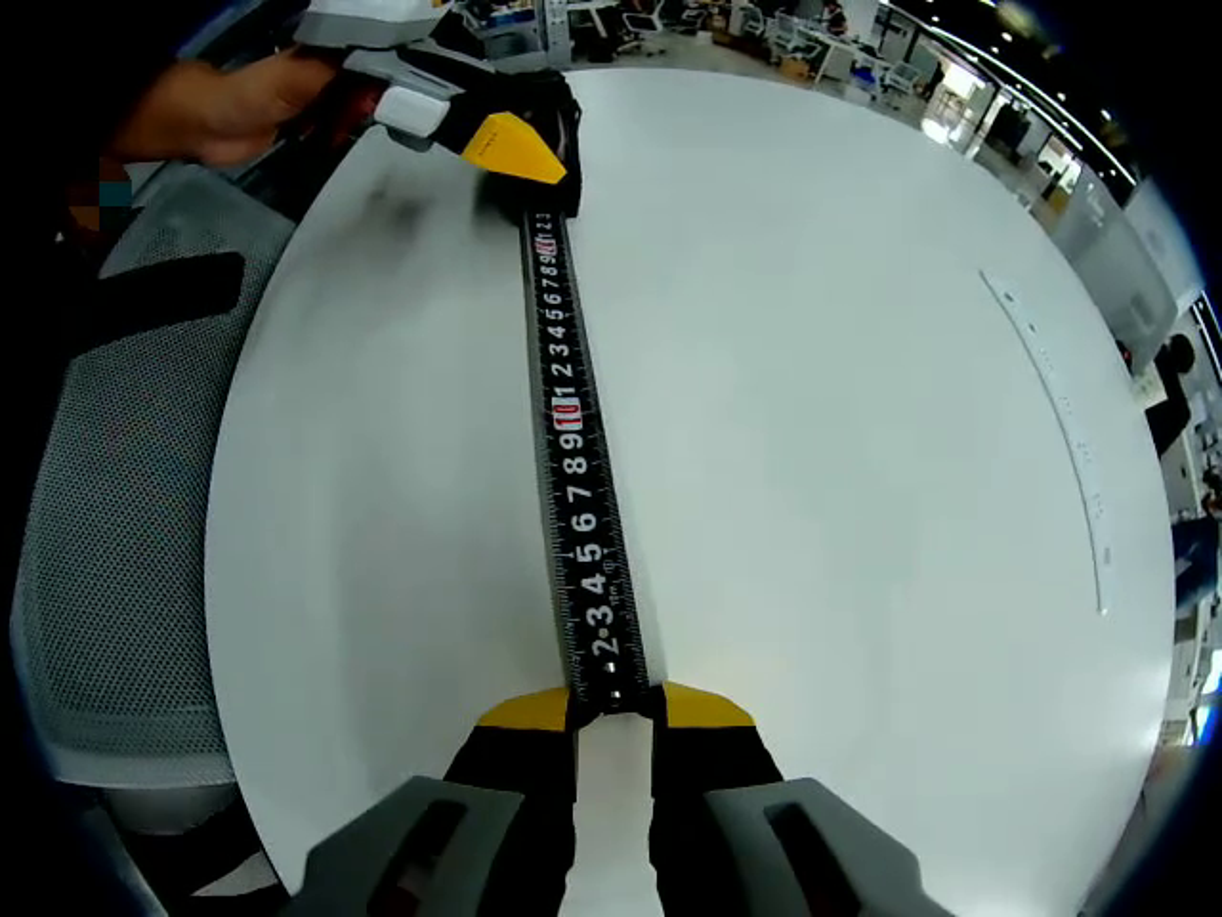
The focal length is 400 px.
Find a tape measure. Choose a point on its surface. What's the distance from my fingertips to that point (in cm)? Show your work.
Where the fingertips would meet: pixel (628, 671), depth ~ 12.5 cm
Tape measure: pixel (592, 577), depth ~ 11.4 cm
Ahead = object depth - fingertip depth = 11.4 - 12.5 = -1.1 cm
Right of the fingertips ~ -1.1 cm
Down from the fingertips ~ -3.6 cm
Total distance = sqrt(ahead**2 + right**2 + down**2) = sqrt((-1.1)**2 + (-1.1)**2 + (-3.6)**2) = 3.9 cm
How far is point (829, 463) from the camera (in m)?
0.15
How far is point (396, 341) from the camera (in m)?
0.17
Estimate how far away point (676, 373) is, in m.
0.16
